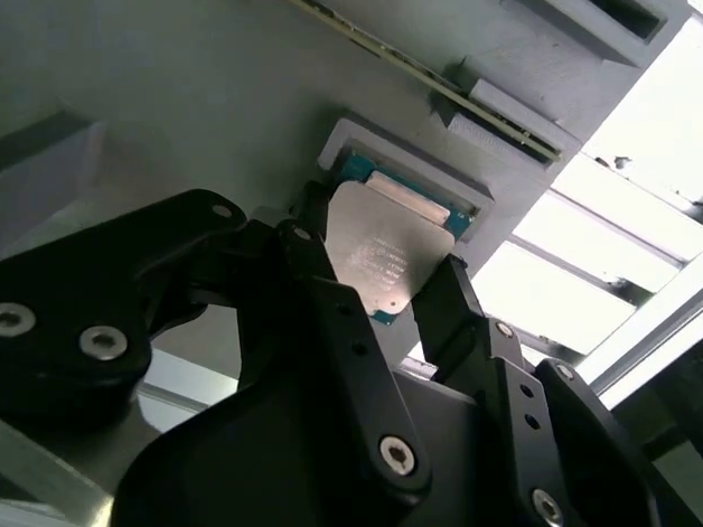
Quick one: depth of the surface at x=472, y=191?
5.6 inches.
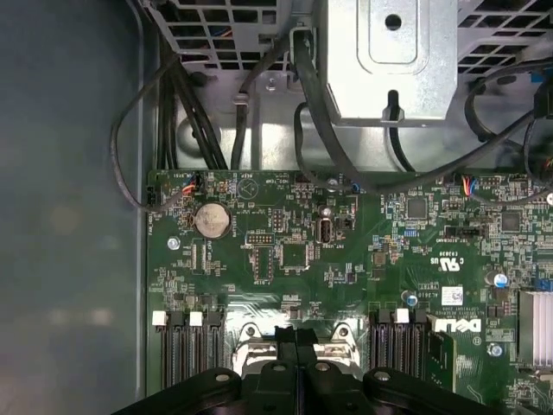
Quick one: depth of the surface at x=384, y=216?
8.2 inches.
